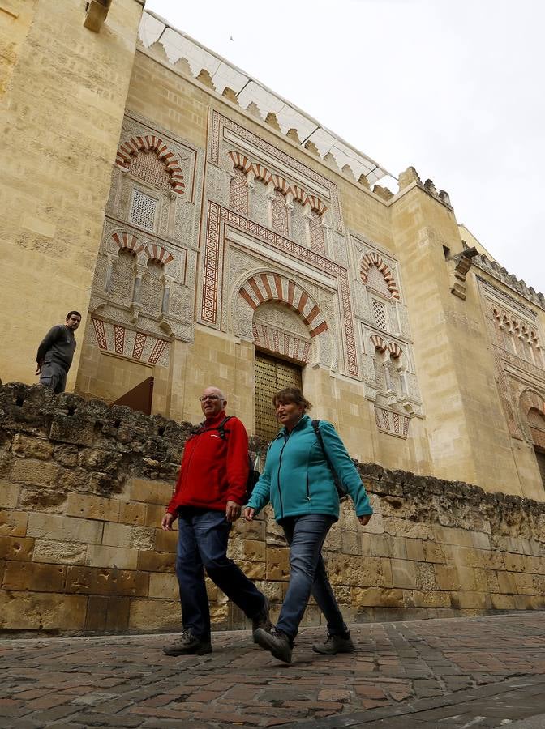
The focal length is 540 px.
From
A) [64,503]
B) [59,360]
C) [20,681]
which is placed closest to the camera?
[20,681]

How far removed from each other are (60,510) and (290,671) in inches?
89.3

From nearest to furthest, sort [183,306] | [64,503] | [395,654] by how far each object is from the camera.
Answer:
[395,654] → [64,503] → [183,306]

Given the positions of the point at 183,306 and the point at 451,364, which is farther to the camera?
the point at 451,364

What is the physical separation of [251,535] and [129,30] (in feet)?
25.2

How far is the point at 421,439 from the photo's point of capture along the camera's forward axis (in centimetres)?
1033

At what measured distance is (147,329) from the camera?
24.6 feet

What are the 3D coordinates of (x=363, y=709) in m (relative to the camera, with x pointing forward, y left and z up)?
(1.48, -0.25, -0.95)

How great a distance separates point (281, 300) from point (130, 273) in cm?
283

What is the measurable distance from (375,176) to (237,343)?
8.44 metres

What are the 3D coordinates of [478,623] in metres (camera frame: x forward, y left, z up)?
(4.73, -1.81, -2.29)

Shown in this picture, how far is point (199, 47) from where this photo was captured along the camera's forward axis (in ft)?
38.6

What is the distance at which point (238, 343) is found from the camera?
841 cm

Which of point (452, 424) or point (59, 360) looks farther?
point (452, 424)

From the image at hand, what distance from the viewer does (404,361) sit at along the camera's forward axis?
36.4 ft

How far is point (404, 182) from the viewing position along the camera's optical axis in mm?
13555

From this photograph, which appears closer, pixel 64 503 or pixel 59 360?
pixel 64 503

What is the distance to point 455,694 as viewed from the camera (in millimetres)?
1635

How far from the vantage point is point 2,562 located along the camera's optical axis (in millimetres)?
3391

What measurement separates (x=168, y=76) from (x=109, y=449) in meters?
8.52

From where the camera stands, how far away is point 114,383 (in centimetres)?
692

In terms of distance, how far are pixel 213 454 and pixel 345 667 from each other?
1.16 meters

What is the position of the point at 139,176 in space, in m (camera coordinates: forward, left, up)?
(8.75, 2.16, 3.06)
